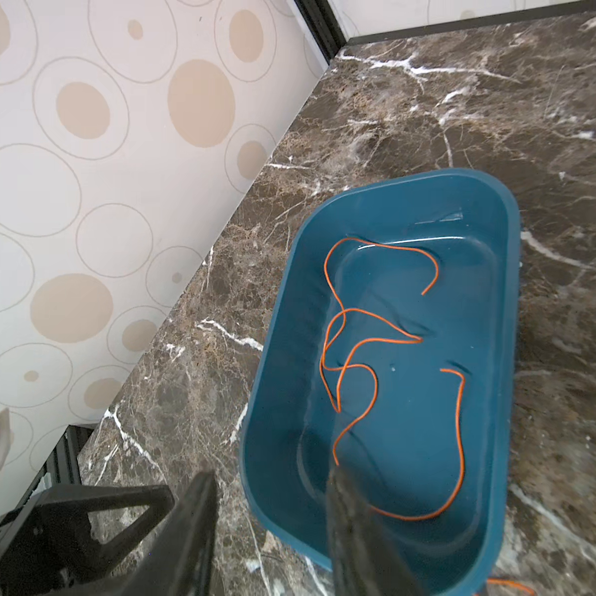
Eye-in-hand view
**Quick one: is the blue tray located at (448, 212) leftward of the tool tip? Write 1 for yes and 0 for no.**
0

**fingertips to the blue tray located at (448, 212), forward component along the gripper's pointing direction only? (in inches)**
7.6 inches.

